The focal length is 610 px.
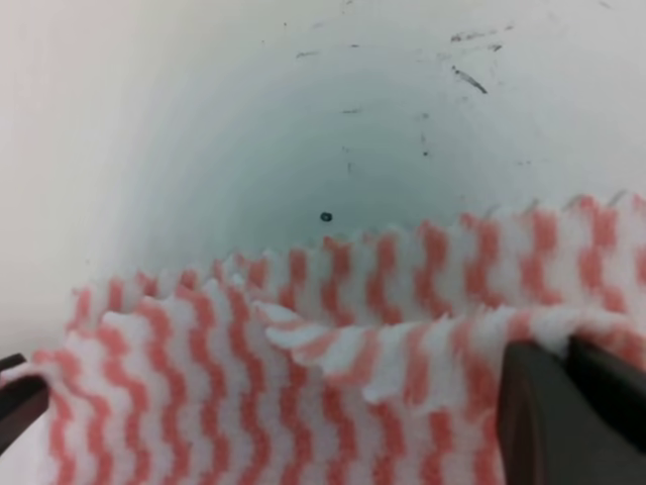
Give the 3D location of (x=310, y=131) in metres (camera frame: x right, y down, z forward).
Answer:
(0.000, -0.043, 0.203)

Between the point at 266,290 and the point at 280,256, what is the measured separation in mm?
20

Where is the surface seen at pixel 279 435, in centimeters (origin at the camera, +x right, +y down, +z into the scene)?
(-0.9, 4.6, 16.3)

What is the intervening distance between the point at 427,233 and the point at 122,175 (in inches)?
4.55

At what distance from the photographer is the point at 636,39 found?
173 mm

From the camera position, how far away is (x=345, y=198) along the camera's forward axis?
0.194 meters

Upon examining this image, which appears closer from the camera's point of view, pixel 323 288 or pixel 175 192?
pixel 323 288

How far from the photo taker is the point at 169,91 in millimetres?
227

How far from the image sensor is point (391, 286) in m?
0.175

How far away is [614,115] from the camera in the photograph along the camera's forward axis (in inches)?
6.73

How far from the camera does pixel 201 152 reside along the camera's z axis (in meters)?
0.217

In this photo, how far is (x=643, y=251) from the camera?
0.160m

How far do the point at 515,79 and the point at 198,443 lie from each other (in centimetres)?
13.8

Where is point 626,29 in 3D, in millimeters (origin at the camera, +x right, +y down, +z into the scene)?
(89, -65, 174)

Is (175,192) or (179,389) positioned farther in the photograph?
(175,192)

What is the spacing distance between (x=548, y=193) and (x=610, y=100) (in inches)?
1.21

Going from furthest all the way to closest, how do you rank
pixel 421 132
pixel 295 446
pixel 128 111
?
pixel 128 111
pixel 421 132
pixel 295 446

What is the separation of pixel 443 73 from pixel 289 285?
81 millimetres

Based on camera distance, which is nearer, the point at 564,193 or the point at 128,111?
the point at 564,193

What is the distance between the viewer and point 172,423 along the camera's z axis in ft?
0.552

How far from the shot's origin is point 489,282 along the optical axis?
16.9 cm

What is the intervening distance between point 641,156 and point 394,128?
6.9 centimetres

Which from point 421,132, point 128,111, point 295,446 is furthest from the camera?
point 128,111
